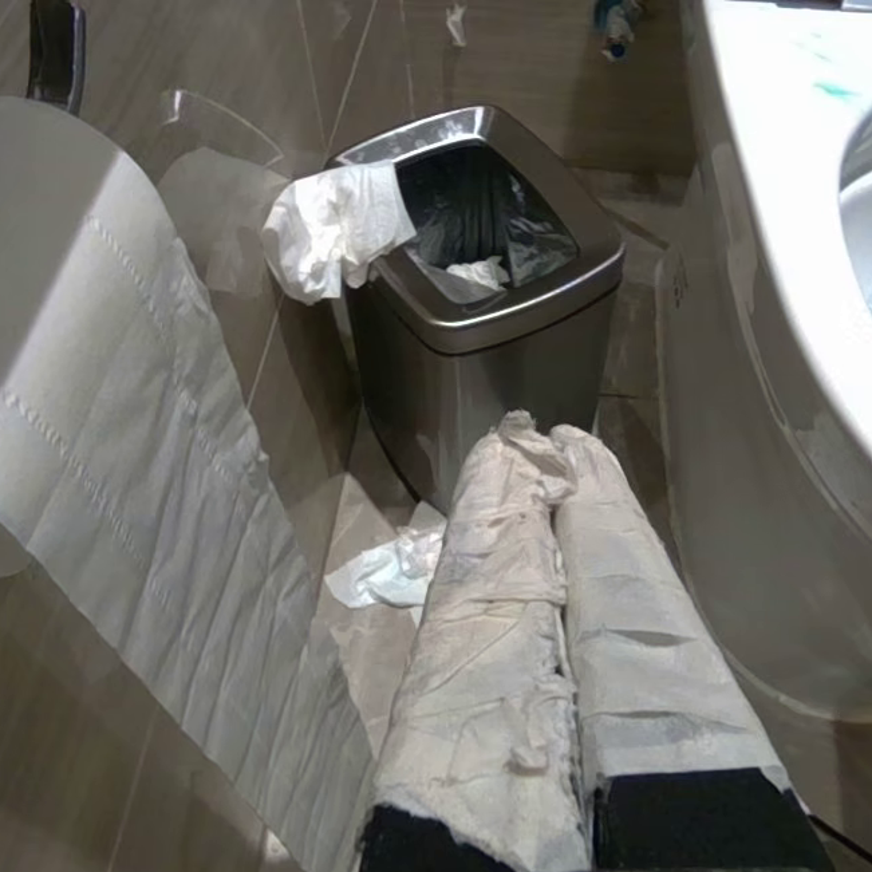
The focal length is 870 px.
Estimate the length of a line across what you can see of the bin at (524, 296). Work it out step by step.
Real span: about 22.6 cm
Endpoints: (352, 329), (621, 278)
Span in pixels = sqrt((621 - 352)^2 + (329 - 278)^2) = 274 px
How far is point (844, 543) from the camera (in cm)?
46.3
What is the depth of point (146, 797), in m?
0.523
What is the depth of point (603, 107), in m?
1.094
